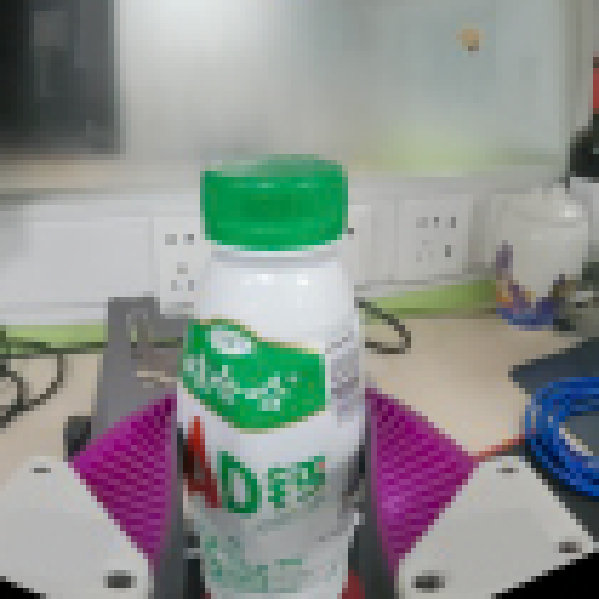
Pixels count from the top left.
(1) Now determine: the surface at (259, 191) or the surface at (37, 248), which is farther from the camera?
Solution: surface at (37, 248)
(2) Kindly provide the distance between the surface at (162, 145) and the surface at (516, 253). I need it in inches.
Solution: 13.6
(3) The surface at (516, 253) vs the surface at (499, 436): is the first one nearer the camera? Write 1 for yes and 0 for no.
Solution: 0
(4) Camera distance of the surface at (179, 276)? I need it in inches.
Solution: 17.1
